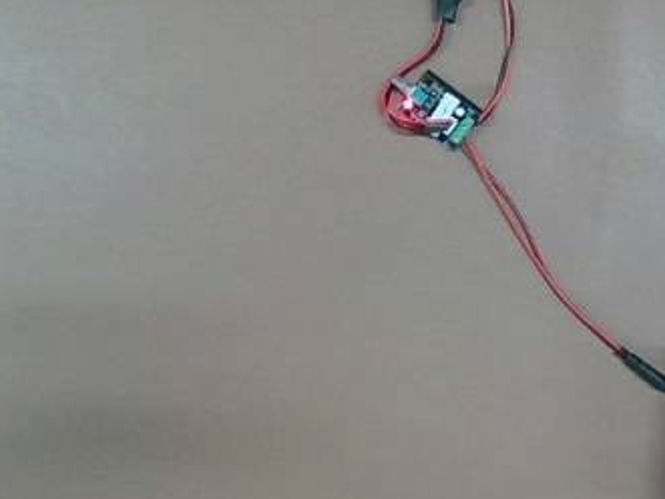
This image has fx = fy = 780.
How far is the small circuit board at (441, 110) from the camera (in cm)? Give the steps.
True size ≈ 5.2 cm
Endpoints: (410, 87), (470, 132)
Size in pixels = √((470 - 410)² + (132 - 87)²) = 75 px
Distance from the camera = focal length × true size / size in pixels = 780 × 5.2 / 75 = 54.1 cm
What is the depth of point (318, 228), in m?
0.565
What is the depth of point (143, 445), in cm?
58.4
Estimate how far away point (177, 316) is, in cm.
57.2
